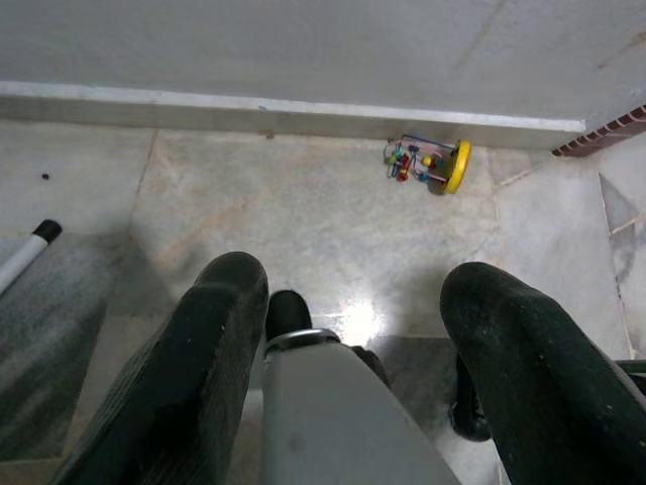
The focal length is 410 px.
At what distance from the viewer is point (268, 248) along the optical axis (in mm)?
650

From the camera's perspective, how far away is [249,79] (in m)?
0.539

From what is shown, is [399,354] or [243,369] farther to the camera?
[399,354]

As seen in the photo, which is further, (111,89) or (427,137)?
(427,137)

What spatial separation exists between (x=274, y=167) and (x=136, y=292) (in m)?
0.285

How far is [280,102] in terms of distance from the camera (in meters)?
0.593

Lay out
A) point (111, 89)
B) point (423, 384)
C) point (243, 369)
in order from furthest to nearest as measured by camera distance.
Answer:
point (423, 384), point (111, 89), point (243, 369)

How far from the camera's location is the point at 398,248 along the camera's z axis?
2.214ft

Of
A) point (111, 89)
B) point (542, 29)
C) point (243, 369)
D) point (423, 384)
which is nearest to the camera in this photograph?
point (243, 369)

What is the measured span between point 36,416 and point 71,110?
17.40 inches

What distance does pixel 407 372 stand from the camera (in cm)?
64.7

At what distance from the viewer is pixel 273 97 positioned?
582mm

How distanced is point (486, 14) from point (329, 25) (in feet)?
0.524

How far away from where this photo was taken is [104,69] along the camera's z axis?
1.703 ft

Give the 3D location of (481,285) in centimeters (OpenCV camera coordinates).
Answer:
(3.3, 0.9, 8.8)

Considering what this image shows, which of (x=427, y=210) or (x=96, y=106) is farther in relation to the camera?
(x=427, y=210)

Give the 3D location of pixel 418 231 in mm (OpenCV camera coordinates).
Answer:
(151, -17, 682)

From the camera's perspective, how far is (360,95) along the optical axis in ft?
1.888

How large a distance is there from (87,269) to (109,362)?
0.142 metres

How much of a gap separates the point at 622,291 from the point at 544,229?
0.176 m

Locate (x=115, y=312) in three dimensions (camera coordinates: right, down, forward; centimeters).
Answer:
(-31.6, 10.6, 61.4)

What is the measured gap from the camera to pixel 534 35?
44.8 centimetres

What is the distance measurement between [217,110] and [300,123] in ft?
0.407
